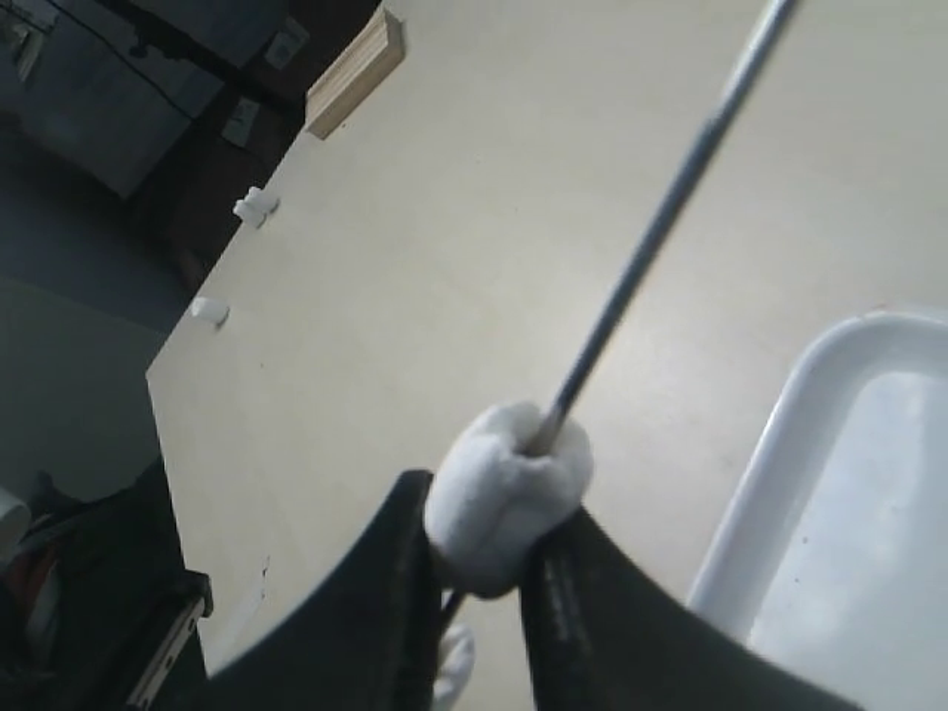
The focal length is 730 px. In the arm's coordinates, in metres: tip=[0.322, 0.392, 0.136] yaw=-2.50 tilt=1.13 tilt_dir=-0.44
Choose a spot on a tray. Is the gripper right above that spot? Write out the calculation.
Tray: at (824, 573)
Where the gripper would land: (832, 649)
Offset right in the picture ≈ 0.003 m
Offset up in the picture ≈ 0.020 m
Picture right, in the arm's axes = (cos(yaw), sin(yaw)) = (cos(-2.50), sin(-2.50)) = (-0.801, -0.598)
Picture up, in the arm's axes = (-sin(yaw), cos(yaw)) = (0.598, -0.801)
Move = offset right × picture right + offset up × picture up = 0.003 × (-0.801, -0.598) + 0.020 × (0.598, -0.801) = (0.010, -0.018) m
Goal = tip + move = (0.322, 0.392) + (0.010, -0.018) = (0.332, 0.374) m
Length of the move = √(0.010² + (-0.018)²) = 0.021 m
Lined up (within 0.02 m)? 0.021 ≥ 0.02, so no
